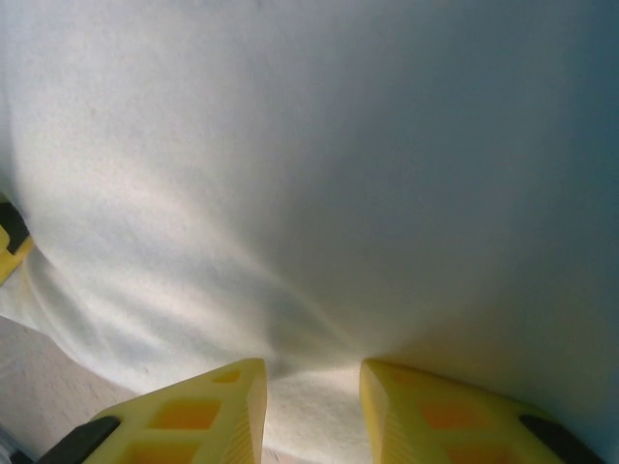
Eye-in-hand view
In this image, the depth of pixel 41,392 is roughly 0.293 m.
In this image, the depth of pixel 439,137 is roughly 0.064 m.
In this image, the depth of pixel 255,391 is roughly 0.079 m.
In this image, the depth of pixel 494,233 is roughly 0.064 m.
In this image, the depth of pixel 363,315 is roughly 0.085 m.
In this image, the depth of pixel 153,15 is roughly 0.088 m.
